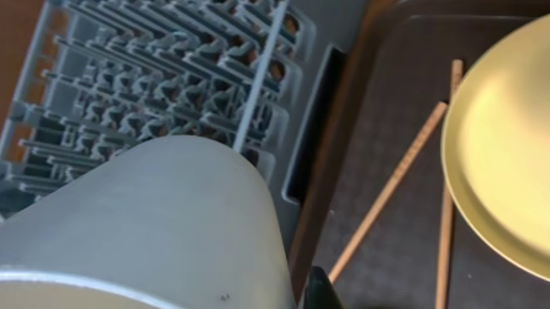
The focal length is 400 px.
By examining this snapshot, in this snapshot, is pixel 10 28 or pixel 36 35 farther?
pixel 10 28

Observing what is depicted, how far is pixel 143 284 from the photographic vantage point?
2.58 inches

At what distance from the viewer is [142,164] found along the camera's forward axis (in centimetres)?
11.5

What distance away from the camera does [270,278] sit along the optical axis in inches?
3.52

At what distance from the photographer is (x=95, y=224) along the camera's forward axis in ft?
0.260

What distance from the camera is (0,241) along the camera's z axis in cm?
7.6

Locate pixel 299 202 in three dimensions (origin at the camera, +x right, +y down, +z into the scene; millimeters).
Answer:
(23, 45, 377)

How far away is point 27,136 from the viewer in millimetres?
636

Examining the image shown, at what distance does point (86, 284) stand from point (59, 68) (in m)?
0.673

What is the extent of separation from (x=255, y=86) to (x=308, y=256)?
0.530 feet

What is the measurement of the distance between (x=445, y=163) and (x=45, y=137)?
605 mm

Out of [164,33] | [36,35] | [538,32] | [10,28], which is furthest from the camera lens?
[10,28]

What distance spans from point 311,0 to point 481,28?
0.139m

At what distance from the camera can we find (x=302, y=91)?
13.79 inches

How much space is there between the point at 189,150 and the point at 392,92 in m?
0.260

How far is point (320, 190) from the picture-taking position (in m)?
0.373

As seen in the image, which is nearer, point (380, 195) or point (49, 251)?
point (49, 251)

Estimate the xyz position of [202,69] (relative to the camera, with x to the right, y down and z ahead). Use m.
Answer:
(-0.084, -0.100, 0.476)

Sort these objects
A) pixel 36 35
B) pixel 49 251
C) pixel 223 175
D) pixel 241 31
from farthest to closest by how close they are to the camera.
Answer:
1. pixel 36 35
2. pixel 241 31
3. pixel 223 175
4. pixel 49 251

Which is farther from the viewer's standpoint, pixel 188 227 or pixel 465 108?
pixel 465 108

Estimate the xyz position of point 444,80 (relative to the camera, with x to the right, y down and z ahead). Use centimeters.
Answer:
(13.9, -6.1, 32.2)

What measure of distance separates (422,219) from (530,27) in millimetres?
160

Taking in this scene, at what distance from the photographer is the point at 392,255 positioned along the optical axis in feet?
1.050
